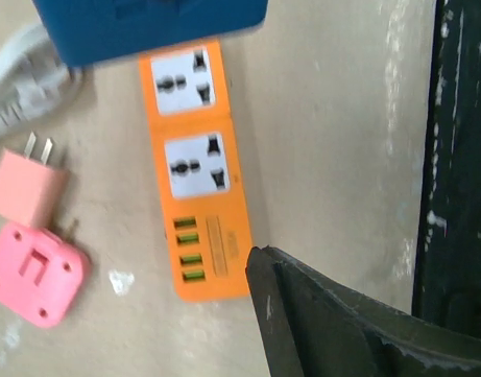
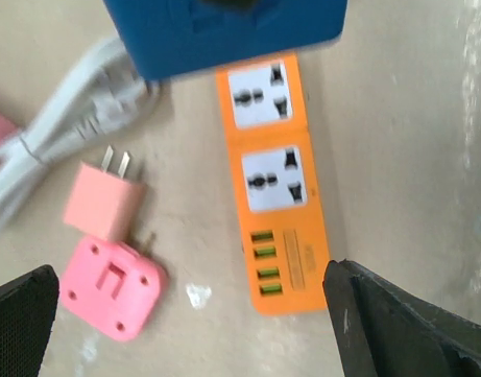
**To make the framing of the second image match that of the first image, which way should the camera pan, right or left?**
right

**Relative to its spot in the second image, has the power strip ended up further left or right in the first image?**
left

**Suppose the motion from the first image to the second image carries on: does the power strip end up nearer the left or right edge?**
right

